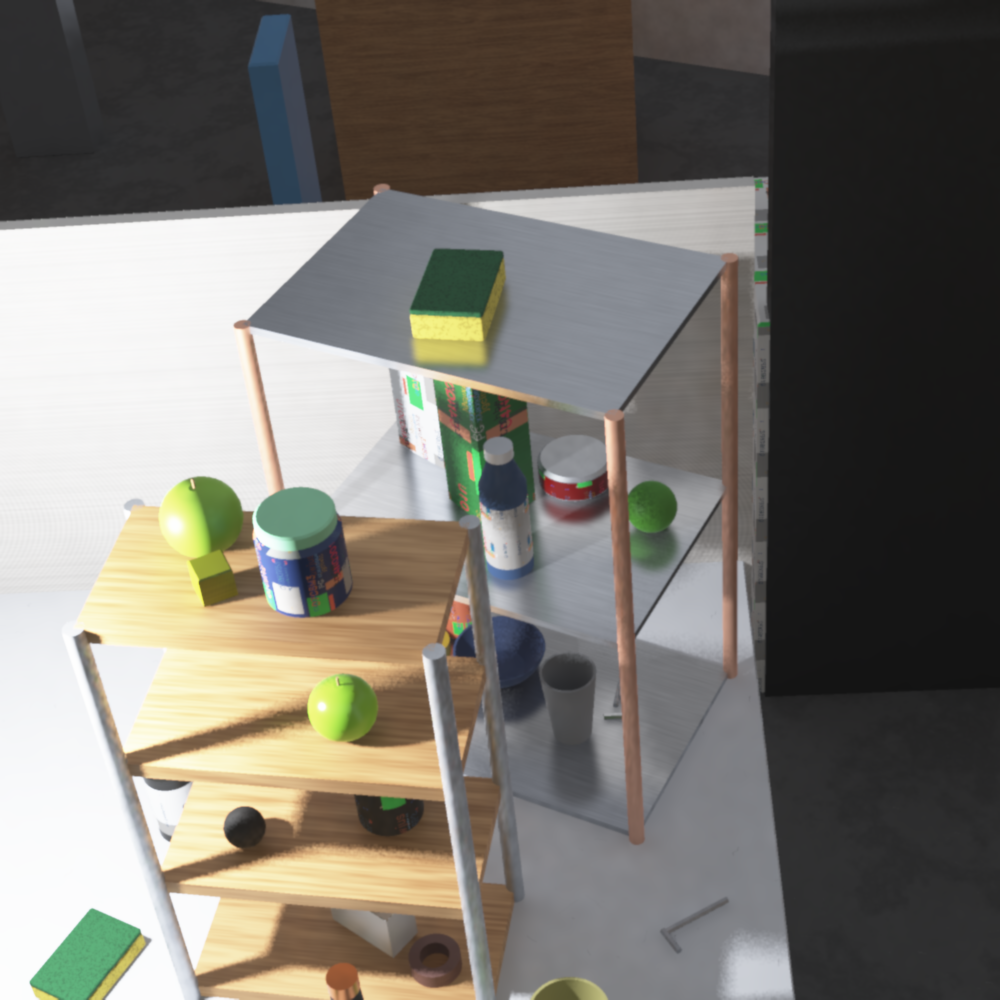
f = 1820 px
As the crow flies, the sponge @ x=88, y=959 to the cube @ x=212, y=578 is 60 centimeters.
The cube @ x=212, y=578 is at a depth of 159 centimeters.
Relative to the camera, the surface at x=994, y=865 is deeper than the surface at x=446, y=635 by 50 centimeters.
From the lens, the sponge @ x=88, y=959 is about 196 centimeters away.
The 3D distance between the jar @ x=302, y=552 and the surface at x=446, y=635 comes to 78 centimeters.
The picture puts the surface at x=386, y=264 at a depth of 190 centimeters.
